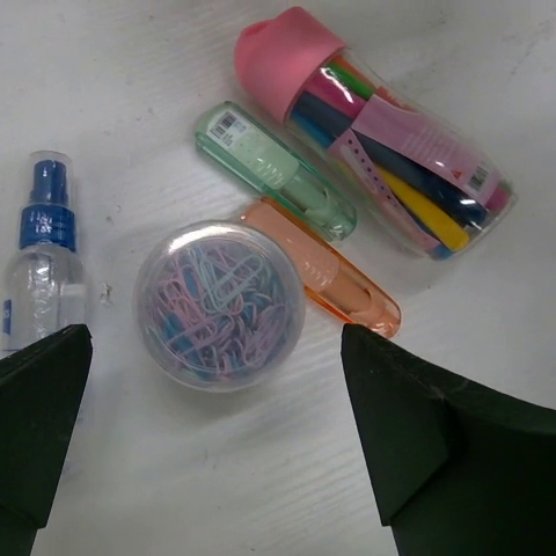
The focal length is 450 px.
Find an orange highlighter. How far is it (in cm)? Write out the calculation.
Pixel: (336, 284)
Opposite edges: (248, 208), (393, 335)
Span in pixels = sqrt((393 - 248)**2 + (335 - 208)**2) = 193 px
Physical span ~ 8.5 cm
Distance = focal length * physical span / span in pixels = 450 * 8.5 / 193 = 19.8 cm
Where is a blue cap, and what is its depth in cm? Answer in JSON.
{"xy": [48, 220], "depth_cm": 18.5}
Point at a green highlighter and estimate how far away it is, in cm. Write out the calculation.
Pixel: (228, 133)
Opposite edges: (203, 115), (354, 229)
Span in pixels = sqrt((354 - 203)**2 + (229 - 115)**2) = 189 px
Physical span ~ 8.6 cm
Distance = focal length * physical span / span in pixels = 450 * 8.6 / 189 = 20.5 cm
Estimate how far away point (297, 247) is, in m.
0.198
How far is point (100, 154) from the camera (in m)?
0.215
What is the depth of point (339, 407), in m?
0.201
